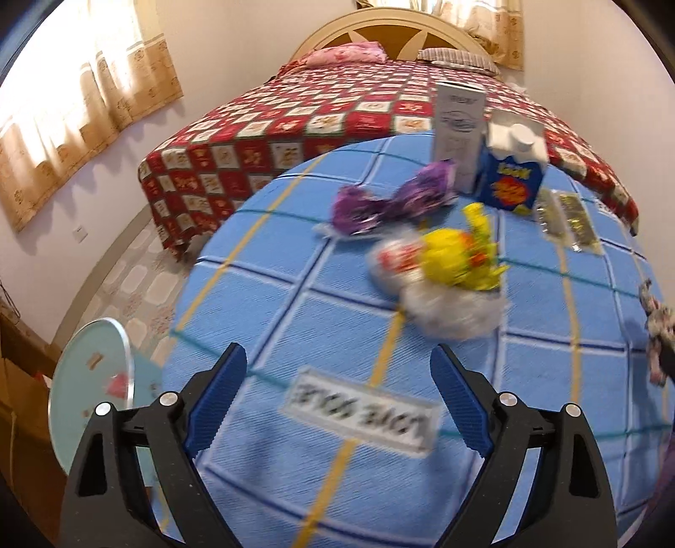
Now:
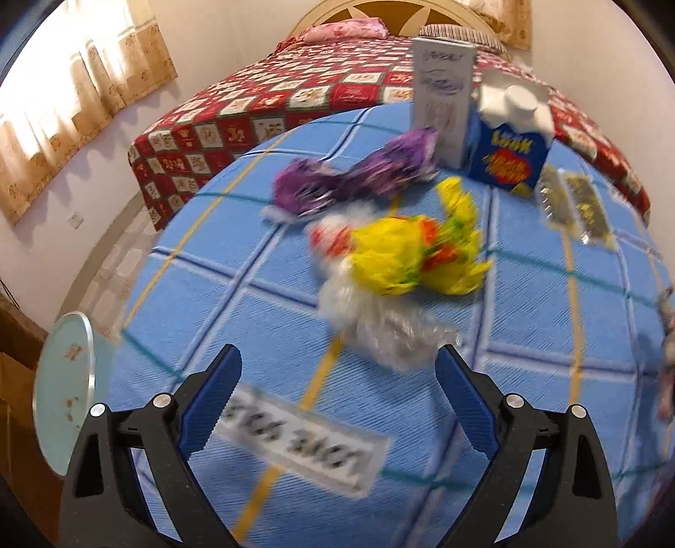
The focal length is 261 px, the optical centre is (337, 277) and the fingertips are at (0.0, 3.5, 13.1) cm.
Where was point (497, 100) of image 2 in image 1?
[503, 137]
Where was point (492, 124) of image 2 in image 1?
[499, 156]
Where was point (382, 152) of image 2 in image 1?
[416, 182]
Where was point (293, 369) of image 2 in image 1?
[359, 355]
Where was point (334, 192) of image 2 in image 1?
[381, 215]
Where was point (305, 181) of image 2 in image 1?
[358, 205]
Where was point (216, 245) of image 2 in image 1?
[271, 256]
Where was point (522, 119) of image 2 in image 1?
[523, 152]
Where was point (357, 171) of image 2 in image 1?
[399, 198]
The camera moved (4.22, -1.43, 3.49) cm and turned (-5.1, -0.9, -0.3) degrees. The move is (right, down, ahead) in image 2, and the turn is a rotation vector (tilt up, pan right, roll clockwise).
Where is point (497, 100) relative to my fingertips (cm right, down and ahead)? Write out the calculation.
Match in image 1: (503, 137)
Lens distortion: too large to triangulate
Depth ≈ 15.0 cm
Right of the camera ≈ 13.4 cm
Down from the camera ≈ -14.8 cm
Offset = (right, down, depth) - fingertips = (13.4, -14.8, 15.0) - (0.0, 3.5, 13.1) = (13.4, -18.3, 1.9) cm
Is that point where the fingertips would close? no
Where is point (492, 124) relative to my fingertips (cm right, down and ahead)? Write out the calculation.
Match in image 1: (499, 156)
Lens distortion: too large to triangulate
Depth ≈ 16.2 cm
Right of the camera ≈ 13.0 cm
Down from the camera ≈ -12.9 cm
Offset = (right, down, depth) - fingertips = (13.0, -12.9, 16.2) - (0.0, 3.5, 13.1) = (13.0, -16.4, 3.1) cm
Is that point where the fingertips would close? no
